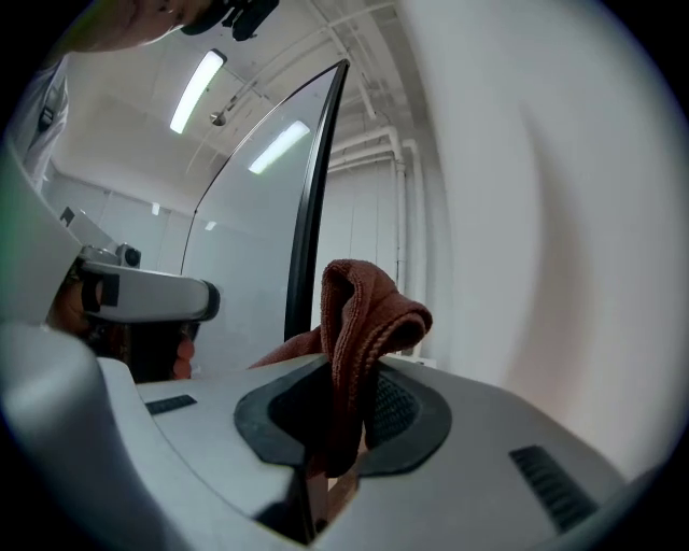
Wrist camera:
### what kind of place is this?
An indoor room with white walls and exposed white pipes.

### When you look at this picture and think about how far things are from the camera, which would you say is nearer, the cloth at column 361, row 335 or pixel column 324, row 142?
The cloth at column 361, row 335

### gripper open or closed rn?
closed, pinching a reddish-brown cloth

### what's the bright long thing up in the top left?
a ceiling light

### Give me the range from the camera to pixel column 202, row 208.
609 mm

